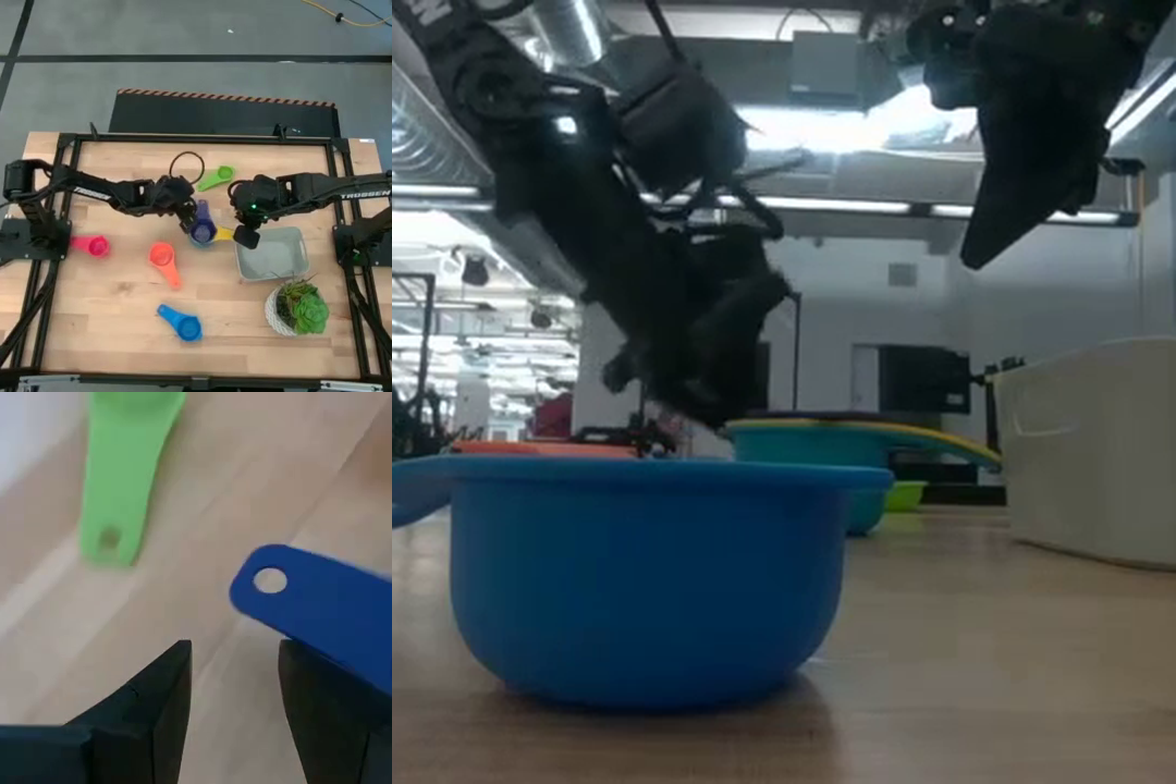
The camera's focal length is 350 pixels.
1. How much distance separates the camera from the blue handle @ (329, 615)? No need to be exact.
10 cm
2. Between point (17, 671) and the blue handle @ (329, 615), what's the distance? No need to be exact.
13 cm
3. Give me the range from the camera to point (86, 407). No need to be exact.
21 cm
